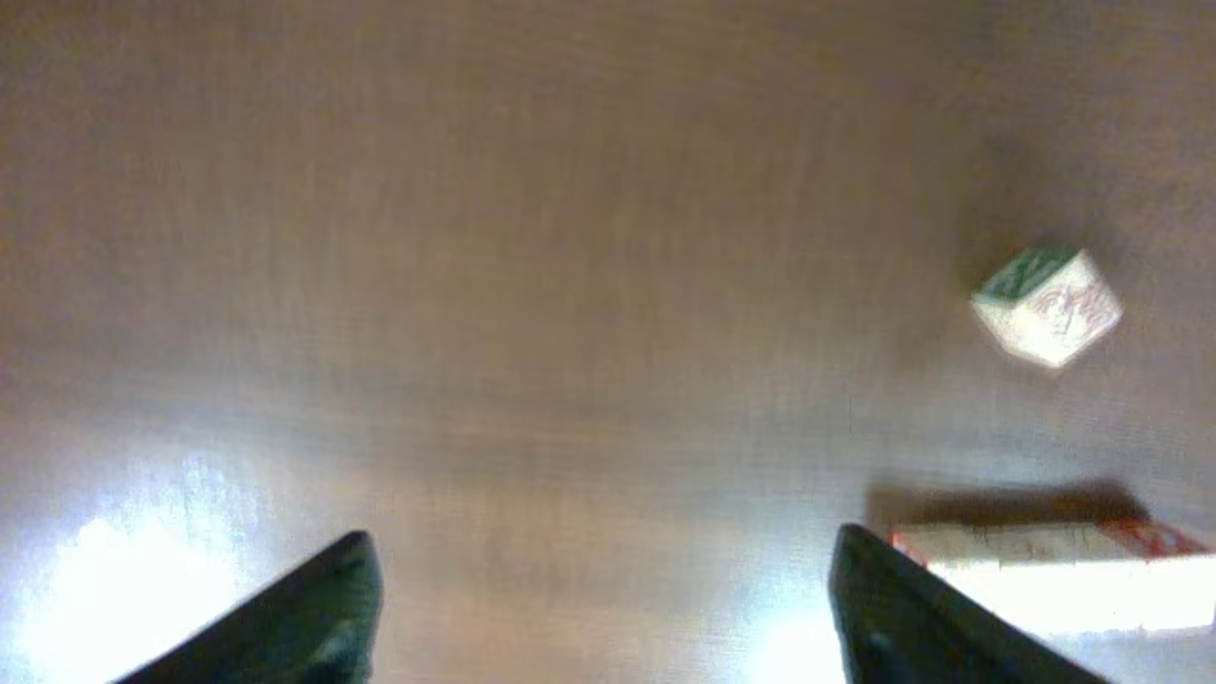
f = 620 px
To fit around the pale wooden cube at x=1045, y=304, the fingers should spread 1.7 inches.
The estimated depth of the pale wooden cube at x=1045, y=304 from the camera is 8.7 inches.
